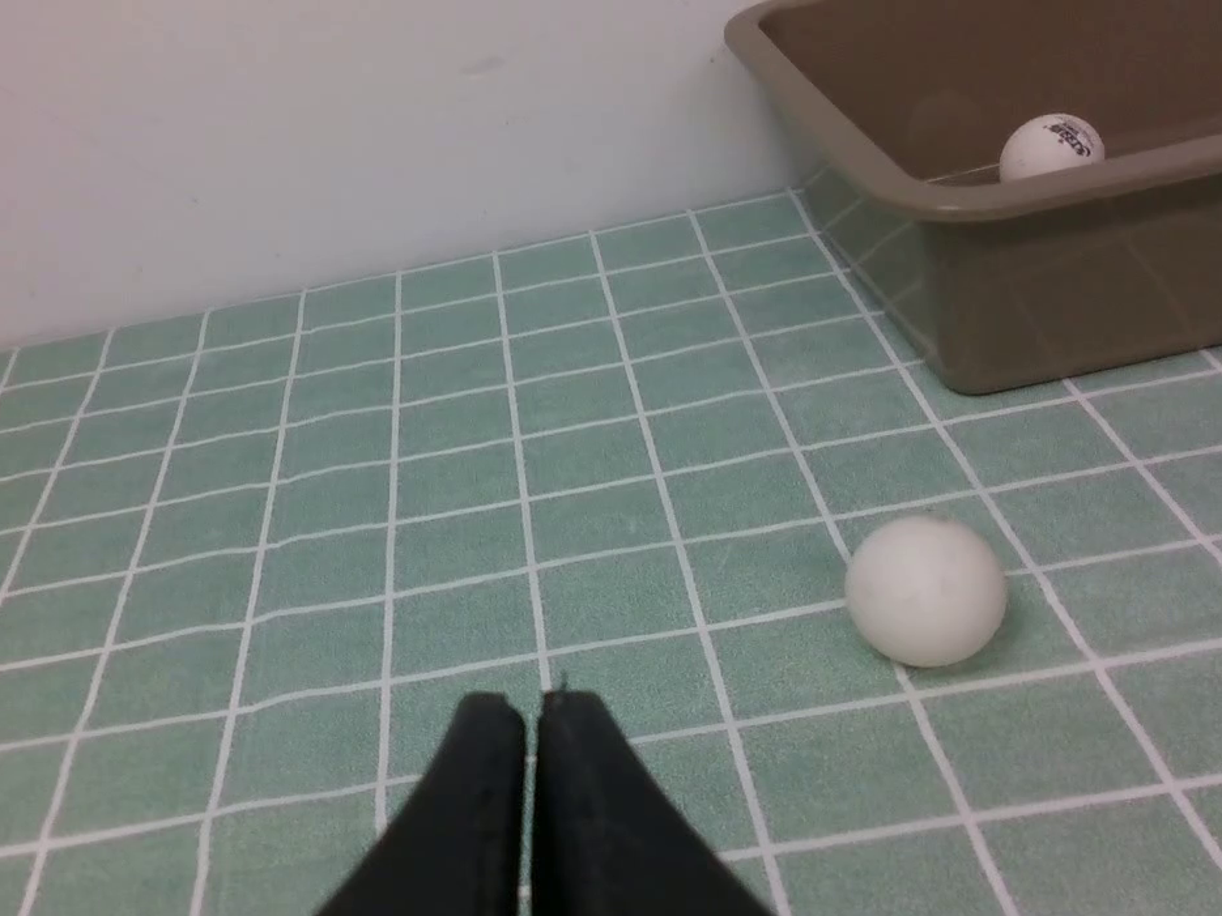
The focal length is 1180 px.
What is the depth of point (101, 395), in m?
0.514
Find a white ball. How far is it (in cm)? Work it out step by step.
Location: (924, 572)
Endpoints: (858, 630), (993, 551)
Span in pixels = √((993 - 858)² + (630 - 551)²) = 156 px
Real span ≈ 4.0 cm
Distance = focal length × real span / span in pixels = 1180 × 4.0 / 156 = 30.3 cm
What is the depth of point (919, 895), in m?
0.265
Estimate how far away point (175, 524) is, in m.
0.428
